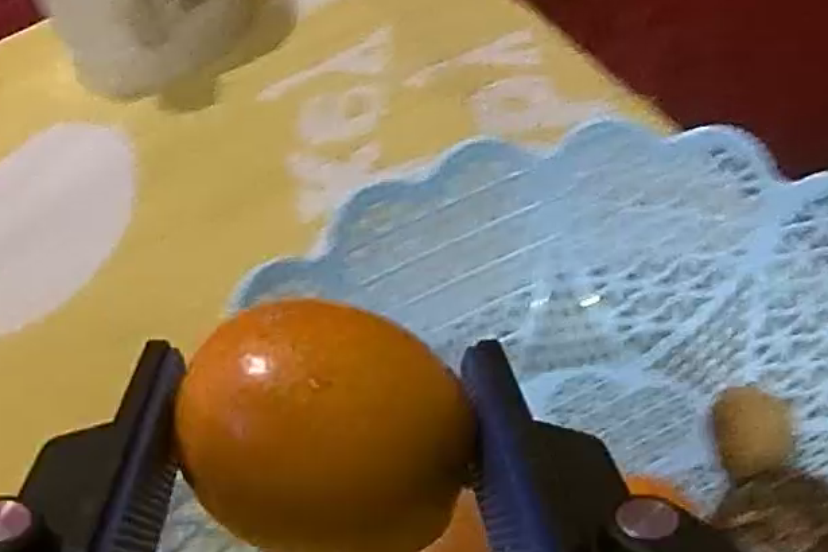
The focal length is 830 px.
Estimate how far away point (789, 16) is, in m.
1.049
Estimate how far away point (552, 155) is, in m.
0.262
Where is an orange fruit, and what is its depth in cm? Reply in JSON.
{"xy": [321, 427], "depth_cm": 9.9}
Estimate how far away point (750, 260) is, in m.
0.231
